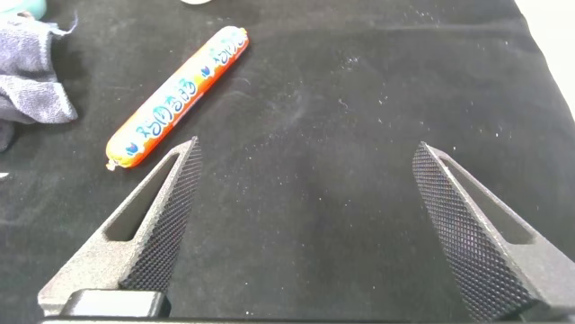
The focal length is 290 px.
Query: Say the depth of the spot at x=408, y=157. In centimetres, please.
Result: 23.5 cm
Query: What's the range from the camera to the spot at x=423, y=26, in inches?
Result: 11.8 in
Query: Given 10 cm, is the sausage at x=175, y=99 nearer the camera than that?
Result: No
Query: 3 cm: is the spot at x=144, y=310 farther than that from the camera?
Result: Yes
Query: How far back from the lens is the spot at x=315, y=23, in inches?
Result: 12.0 in
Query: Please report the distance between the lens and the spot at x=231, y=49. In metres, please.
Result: 0.270 m
